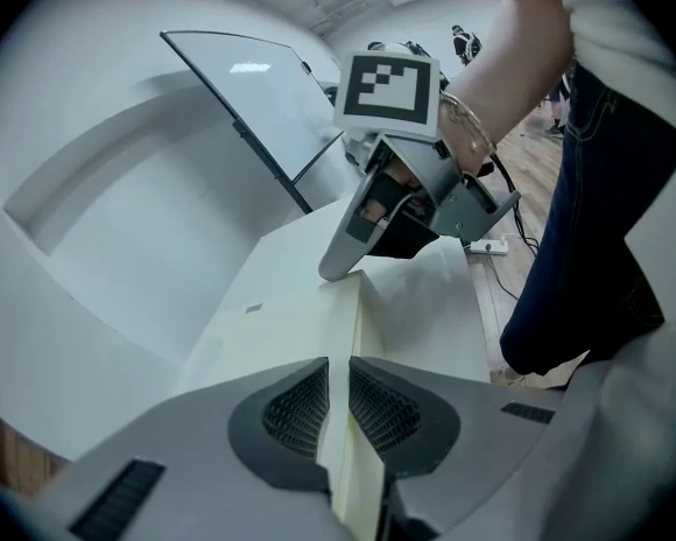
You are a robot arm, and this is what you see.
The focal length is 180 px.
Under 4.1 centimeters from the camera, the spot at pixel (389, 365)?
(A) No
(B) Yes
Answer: A
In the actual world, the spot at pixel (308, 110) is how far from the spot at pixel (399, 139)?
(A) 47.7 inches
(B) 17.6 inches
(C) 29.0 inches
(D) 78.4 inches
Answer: A
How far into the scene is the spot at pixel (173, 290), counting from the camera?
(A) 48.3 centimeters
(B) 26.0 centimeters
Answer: A
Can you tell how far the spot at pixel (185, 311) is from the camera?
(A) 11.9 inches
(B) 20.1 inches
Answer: B
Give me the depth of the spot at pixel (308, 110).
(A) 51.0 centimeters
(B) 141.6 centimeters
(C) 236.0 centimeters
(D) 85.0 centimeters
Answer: D
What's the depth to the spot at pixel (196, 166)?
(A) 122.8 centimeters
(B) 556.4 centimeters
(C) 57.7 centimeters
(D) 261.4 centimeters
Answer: C
